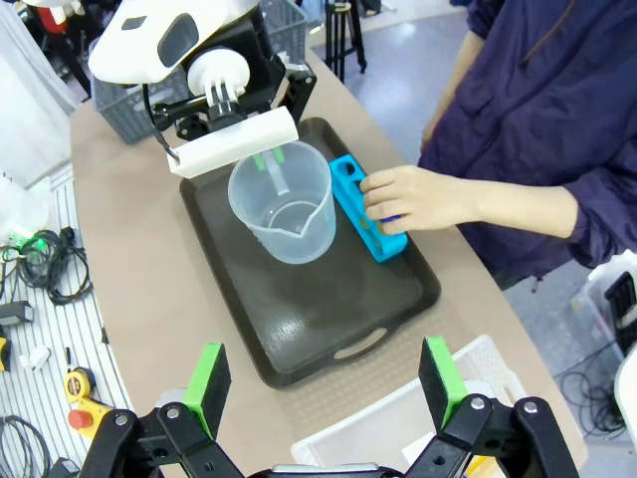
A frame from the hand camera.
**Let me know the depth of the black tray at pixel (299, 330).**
51.3 centimeters

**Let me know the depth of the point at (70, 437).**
56.5 centimeters

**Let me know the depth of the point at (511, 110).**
43.7 centimeters

